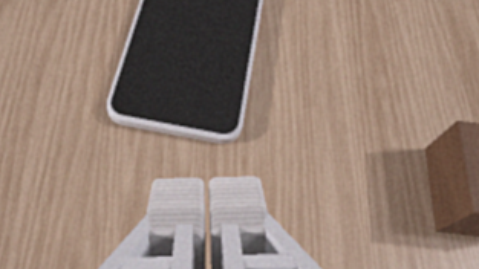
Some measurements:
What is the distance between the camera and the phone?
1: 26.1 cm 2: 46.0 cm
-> 1
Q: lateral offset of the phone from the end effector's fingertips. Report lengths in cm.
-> 0.6 cm to the left
